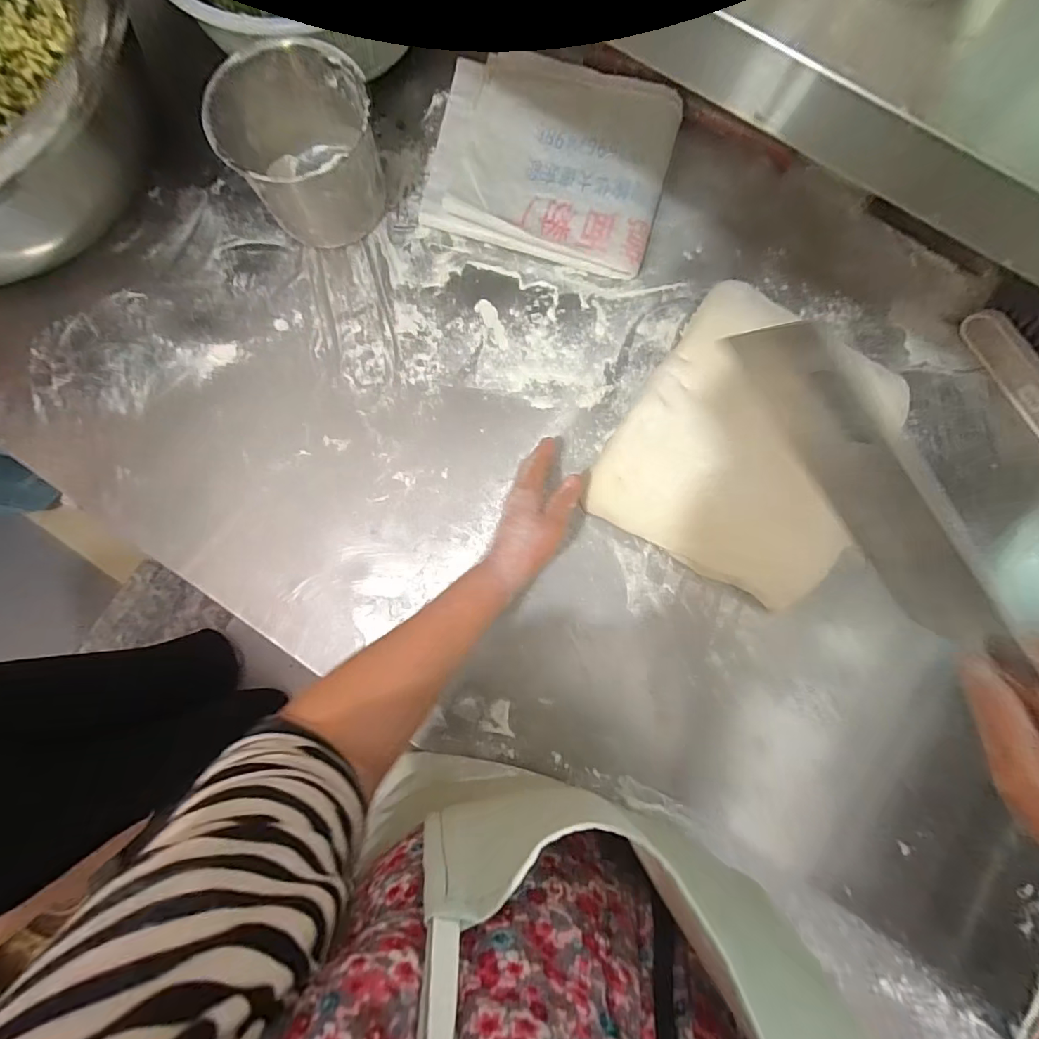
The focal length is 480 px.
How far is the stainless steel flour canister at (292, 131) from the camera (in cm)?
50.8
